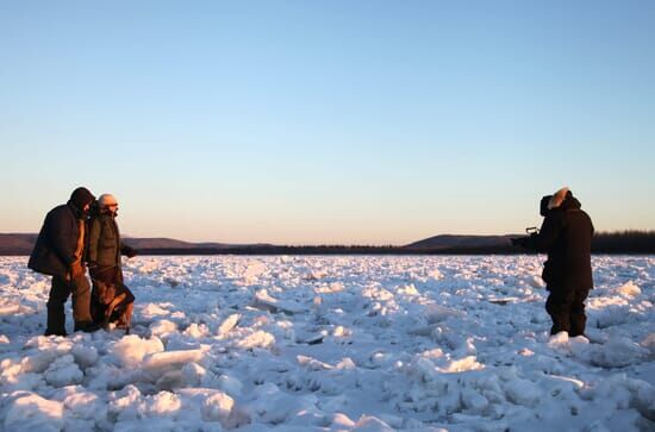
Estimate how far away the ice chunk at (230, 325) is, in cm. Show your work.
Edges: (217, 334), (239, 314)
Physical size ≈ 36.3 cm
Size in the image = √((239 − 217)² + (334 − 314)²) = 30 px
Focal length ≈ 580 px
Distance = focal length × physical size ÷ size in the image = 580 × 36.3 ÷ 30 = 701.8 cm
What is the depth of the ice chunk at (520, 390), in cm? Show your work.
Edges: (504, 392), (541, 392)
Physical size ≈ 27.5 cm
Size in the image = 541 − 504 = 37 px
Distance = focal length × physical size ÷ size in the image = 580 × 27.5 ÷ 37 = 431.1 cm
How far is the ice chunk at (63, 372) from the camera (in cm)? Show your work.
Edges: (43, 373), (83, 373)
Physical size ≈ 33.2 cm
Size in the image = 83 − 43 = 40 px
Distance = focal length × physical size ÷ size in the image = 580 × 33.2 ÷ 40 = 481.4 cm
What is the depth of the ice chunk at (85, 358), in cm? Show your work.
Edges: (71, 353), (98, 353)
Physical size ≈ 24.1 cm
Size in the image = 98 − 71 = 27 px
Distance = focal length × physical size ÷ size in the image = 580 × 24.1 ÷ 27 = 517.7 cm
